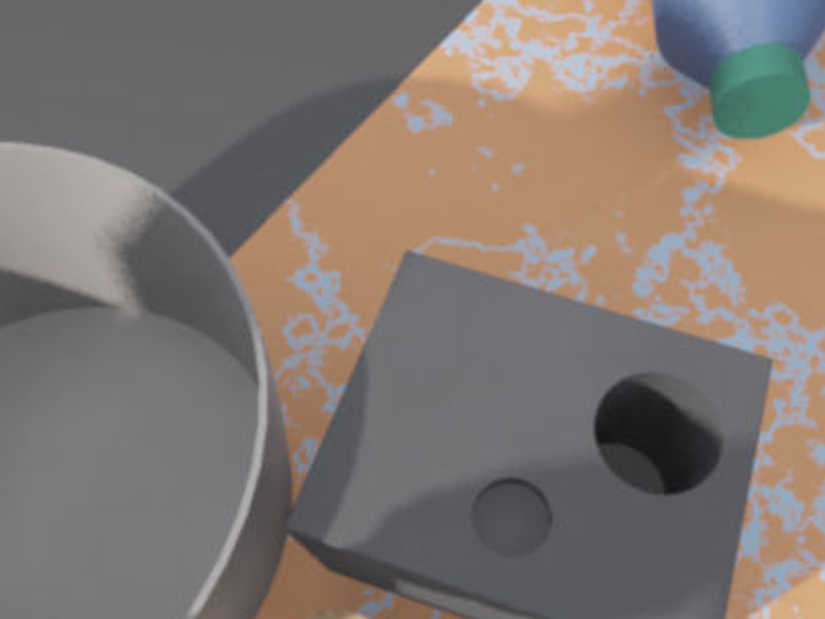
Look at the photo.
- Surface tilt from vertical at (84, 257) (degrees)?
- Approx. 8°.
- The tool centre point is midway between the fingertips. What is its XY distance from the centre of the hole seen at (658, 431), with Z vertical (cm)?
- Approx. 7.3 cm.
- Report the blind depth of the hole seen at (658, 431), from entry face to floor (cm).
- Approx. 5.4 cm.
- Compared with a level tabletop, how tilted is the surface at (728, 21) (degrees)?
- Approx. 51°.
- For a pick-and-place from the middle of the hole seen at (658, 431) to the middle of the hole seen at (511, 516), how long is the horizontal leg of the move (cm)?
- Approx. 3.8 cm.
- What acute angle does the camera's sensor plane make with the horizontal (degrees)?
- Approx. 28°.
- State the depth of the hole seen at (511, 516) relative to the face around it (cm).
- Approx. 0.5 cm.
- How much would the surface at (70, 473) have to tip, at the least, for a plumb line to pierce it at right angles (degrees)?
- Approx. 0°.
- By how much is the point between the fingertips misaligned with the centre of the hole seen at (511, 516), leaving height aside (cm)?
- Approx. 3.9 cm.
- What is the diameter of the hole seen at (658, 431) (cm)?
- Approx. 2.9 cm.
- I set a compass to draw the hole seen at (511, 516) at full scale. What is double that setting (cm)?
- Approx. 1.7 cm.
